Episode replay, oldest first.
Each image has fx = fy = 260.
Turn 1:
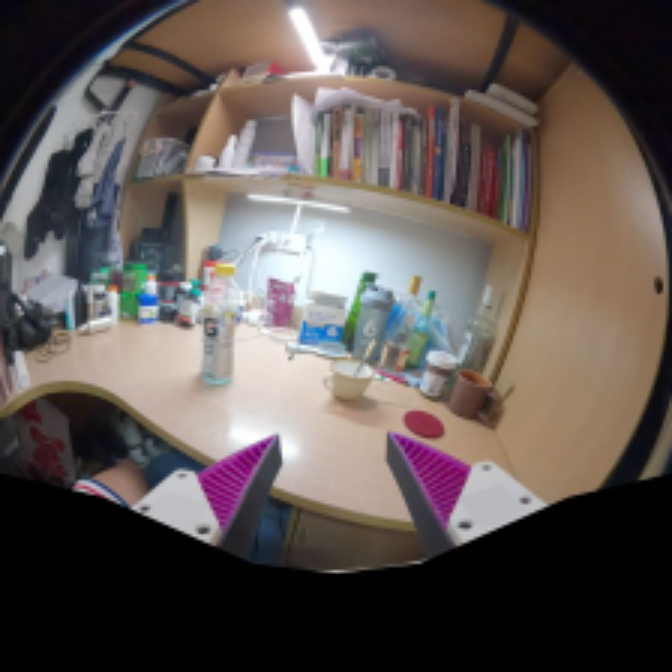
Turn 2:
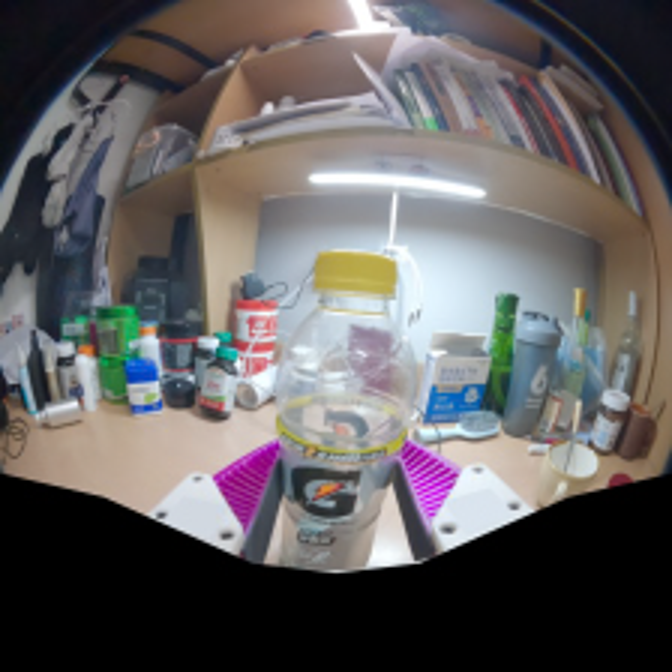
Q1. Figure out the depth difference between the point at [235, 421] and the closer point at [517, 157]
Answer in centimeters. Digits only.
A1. 14.8

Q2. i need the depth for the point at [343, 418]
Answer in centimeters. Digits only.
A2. 9.2

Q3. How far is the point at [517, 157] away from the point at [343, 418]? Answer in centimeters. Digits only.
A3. 42.3

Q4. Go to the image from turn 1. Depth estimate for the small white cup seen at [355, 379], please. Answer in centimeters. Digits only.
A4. 51.8

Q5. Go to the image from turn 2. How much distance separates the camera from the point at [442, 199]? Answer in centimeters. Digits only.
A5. 62.0

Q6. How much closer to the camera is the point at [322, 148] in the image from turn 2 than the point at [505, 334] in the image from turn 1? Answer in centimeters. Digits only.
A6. 23.9

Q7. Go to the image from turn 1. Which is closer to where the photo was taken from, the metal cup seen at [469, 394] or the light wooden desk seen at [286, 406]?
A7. light wooden desk

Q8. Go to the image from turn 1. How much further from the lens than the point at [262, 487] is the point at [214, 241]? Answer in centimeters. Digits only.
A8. 78.9

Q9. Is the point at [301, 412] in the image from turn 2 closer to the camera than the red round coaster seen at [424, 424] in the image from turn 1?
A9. yes

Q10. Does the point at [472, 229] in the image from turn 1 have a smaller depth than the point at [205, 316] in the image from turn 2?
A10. no

